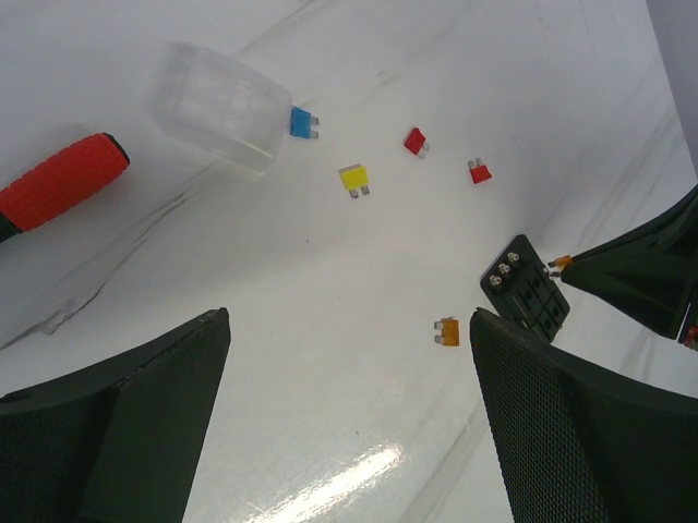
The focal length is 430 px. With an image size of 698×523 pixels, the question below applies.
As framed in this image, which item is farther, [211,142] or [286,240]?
[286,240]

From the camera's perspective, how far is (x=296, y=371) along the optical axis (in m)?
0.249

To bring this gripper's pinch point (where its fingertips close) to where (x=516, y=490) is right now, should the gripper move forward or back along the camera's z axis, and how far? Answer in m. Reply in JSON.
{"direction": "back", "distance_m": 0.047}

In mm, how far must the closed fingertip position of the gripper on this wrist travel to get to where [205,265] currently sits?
111

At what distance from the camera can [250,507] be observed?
225mm

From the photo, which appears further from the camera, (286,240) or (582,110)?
(582,110)

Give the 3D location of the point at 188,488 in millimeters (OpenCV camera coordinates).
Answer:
(-46, 65, 121)

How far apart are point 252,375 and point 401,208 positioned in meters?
0.153

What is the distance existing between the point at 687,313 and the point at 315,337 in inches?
8.62

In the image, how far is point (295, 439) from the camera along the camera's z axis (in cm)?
24.3

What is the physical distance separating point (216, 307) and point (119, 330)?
4.8cm

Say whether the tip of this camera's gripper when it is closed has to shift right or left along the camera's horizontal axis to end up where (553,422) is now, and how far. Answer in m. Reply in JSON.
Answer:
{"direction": "right", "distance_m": 0.044}

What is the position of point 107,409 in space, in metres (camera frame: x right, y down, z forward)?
(-0.049, 0.030, 0.087)

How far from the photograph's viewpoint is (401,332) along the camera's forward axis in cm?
29.0

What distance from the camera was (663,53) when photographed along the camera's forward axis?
572 millimetres

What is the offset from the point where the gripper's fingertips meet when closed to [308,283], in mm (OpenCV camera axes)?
(-19, -5, 112)

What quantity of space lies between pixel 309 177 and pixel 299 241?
4.3 centimetres

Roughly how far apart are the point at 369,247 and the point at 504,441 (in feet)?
0.613

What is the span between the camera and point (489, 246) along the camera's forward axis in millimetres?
345

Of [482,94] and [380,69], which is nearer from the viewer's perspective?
[380,69]

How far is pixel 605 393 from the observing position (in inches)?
2.78

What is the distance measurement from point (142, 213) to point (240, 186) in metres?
0.056

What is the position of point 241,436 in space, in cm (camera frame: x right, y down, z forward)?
(-5.8, 9.3, 22.9)

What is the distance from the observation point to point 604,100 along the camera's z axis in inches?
18.66

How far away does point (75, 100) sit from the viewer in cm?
21.3

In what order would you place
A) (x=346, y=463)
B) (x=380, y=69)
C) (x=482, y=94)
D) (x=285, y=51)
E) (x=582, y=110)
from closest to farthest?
(x=346, y=463), (x=285, y=51), (x=380, y=69), (x=482, y=94), (x=582, y=110)

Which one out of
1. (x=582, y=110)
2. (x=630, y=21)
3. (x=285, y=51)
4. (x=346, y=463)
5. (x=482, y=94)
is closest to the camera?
(x=346, y=463)
